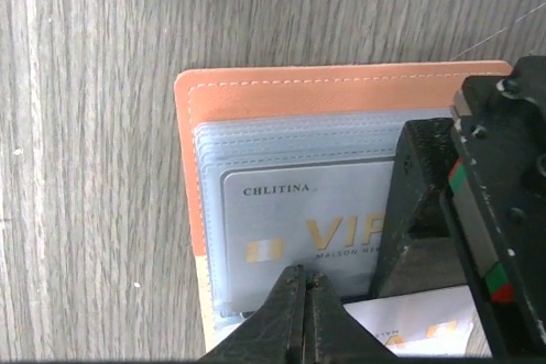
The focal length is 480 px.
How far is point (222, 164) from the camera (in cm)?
12.7
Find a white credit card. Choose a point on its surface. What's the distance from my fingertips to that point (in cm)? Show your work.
Where the fingertips would meet: pixel (305, 279), depth ≈ 14.9 cm
White credit card: pixel (302, 210), depth ≈ 13.5 cm
Ahead = object depth - fingertip depth = 13.5 - 14.9 = -1.4 cm
Right of the fingertips ≈ -0.1 cm
Down from the fingertips ≈ -2.1 cm
Straight-line distance = sqrt(ahead^2 + right^2 + down^2) = sqrt((-1.4)^2 + (-0.1)^2 + (-2.1)^2) = 2.5 cm
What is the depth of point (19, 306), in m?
0.149
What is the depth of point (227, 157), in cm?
12.7
